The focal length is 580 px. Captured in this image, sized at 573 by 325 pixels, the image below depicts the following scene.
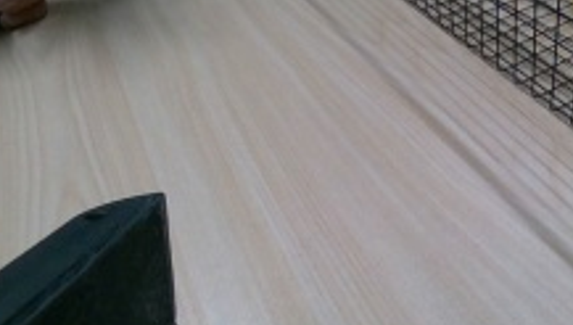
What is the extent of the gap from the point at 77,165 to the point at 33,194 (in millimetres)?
22

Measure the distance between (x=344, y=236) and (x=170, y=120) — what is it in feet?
0.411

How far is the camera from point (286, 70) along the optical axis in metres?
0.307

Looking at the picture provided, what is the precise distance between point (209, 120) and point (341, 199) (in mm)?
93

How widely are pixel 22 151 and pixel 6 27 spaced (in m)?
0.154

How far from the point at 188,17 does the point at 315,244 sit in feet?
0.718

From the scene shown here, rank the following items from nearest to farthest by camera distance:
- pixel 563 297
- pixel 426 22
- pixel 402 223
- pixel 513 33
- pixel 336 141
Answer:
pixel 563 297
pixel 402 223
pixel 336 141
pixel 513 33
pixel 426 22

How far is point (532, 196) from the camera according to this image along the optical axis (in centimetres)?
20.0

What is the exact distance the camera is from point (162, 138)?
28.7 cm

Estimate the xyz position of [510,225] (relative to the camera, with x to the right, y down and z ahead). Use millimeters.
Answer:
(79, 23, 193)

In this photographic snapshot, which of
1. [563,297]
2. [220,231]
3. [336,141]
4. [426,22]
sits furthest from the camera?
[426,22]

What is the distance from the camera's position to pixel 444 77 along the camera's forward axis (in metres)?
0.267

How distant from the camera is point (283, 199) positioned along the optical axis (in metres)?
0.235

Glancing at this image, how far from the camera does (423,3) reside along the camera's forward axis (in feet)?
1.057

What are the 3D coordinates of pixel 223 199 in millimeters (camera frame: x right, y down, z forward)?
(-25, 15, 244)

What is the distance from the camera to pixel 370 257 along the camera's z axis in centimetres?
20.1

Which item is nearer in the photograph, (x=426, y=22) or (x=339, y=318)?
(x=339, y=318)

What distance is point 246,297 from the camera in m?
0.204

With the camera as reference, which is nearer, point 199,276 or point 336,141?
point 199,276

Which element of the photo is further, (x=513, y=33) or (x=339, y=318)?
(x=513, y=33)

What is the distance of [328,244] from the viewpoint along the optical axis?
21.1cm

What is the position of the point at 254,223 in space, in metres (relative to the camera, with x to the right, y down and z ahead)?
(-0.011, 0.024, 0.229)

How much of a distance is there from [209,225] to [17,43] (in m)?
0.244
